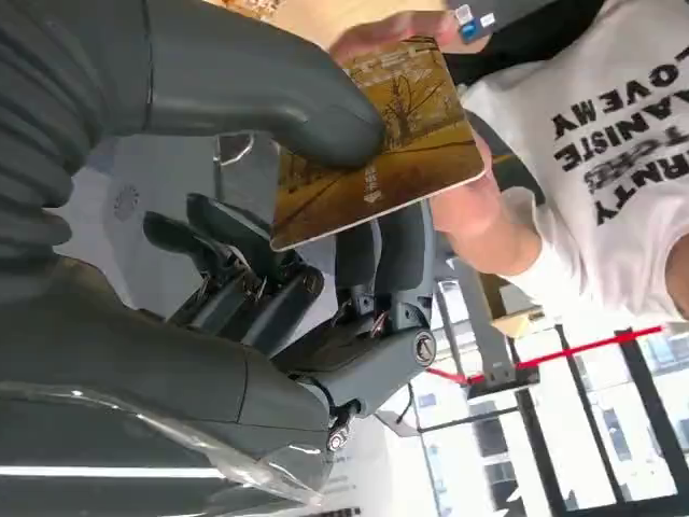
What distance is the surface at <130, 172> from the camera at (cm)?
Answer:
123.8
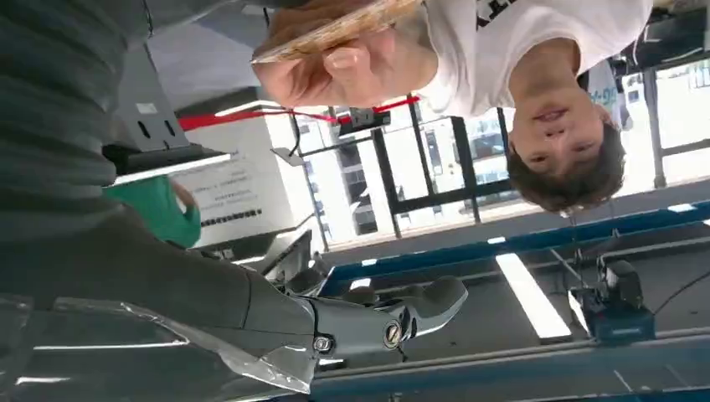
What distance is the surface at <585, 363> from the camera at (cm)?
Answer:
180.1
